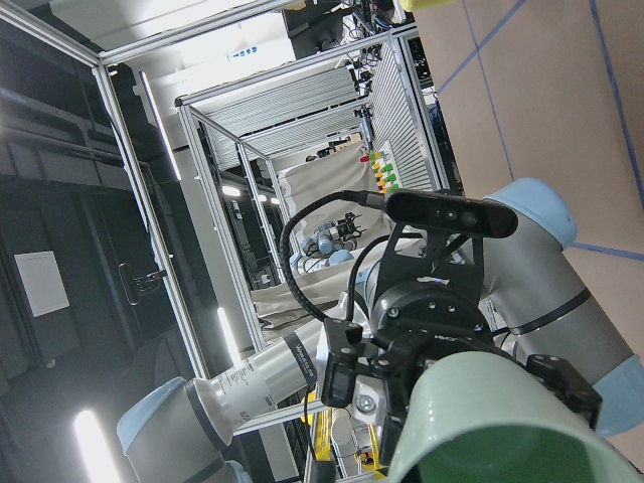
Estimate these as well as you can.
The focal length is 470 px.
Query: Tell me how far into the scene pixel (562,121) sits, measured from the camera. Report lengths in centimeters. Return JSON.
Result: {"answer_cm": 70.7}
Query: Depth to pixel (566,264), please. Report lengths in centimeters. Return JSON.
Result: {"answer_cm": 40.2}
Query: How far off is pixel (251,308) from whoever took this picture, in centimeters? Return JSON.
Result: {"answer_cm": 207.2}
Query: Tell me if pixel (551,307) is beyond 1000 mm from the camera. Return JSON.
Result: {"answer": false}
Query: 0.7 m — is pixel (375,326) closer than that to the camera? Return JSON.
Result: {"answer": true}
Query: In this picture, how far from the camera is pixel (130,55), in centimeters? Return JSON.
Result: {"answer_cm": 135.1}
